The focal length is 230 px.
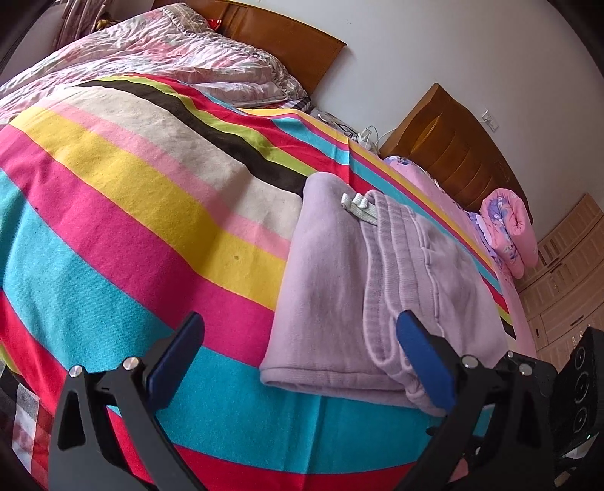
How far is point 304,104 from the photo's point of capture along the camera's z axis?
45.68 inches

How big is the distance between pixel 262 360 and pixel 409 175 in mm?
1275

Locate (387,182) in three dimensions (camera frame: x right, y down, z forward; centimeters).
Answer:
(17.8, -13.4, 44.3)

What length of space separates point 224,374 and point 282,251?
4.39 inches

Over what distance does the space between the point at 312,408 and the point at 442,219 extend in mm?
559

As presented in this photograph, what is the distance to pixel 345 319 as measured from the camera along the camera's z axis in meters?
0.149

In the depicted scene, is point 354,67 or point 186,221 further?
point 354,67

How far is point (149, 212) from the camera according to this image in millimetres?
135

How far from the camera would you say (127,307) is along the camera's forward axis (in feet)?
0.335

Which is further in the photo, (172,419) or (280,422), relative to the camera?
(280,422)

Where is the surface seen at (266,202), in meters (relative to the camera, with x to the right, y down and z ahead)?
(-0.033, -0.044, 0.222)

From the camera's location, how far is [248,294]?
0.527ft

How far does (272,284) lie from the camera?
0.576 feet

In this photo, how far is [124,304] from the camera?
0.102 meters

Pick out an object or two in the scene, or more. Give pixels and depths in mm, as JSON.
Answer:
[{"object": "striped blanket", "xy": [143, 211], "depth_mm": 132}, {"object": "lilac sweatpants", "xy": [381, 287], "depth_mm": 170}]

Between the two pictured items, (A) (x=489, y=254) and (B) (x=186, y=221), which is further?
(A) (x=489, y=254)

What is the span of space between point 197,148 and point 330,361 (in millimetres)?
214

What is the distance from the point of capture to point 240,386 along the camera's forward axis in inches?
4.71
